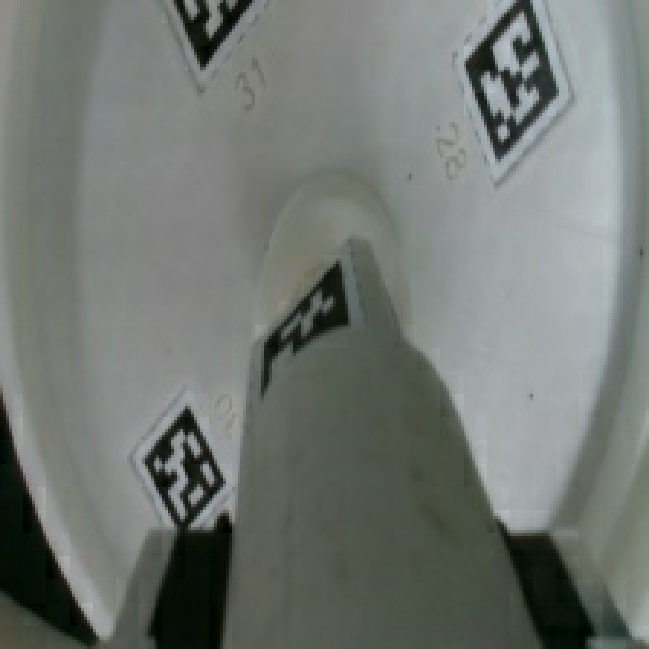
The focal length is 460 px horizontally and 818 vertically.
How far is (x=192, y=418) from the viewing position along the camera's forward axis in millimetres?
161

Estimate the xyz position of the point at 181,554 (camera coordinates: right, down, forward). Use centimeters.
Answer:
(-2.6, 2.4, 8.2)

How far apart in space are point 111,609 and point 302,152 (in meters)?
0.11

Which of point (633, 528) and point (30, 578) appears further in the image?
point (30, 578)

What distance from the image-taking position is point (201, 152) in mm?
145

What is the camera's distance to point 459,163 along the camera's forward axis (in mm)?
143

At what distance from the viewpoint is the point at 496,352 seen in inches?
6.02

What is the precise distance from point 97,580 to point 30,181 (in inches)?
3.09

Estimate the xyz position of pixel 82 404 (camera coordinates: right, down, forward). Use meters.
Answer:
(-0.086, 0.017, 0.161)

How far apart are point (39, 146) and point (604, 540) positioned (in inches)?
7.66

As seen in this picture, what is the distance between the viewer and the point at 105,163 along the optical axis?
5.78 inches

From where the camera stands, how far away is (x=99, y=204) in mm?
149

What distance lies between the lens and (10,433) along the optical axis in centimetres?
16.1

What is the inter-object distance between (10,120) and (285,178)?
0.09 meters

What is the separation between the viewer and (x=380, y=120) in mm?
142

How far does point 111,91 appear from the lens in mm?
143

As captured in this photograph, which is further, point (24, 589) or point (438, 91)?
point (24, 589)

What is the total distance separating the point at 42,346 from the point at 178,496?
0.05 meters

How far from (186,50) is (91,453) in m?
0.09

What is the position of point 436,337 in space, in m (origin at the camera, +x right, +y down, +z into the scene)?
(0.036, 0.003, 0.153)

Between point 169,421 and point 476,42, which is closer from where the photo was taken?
point 476,42
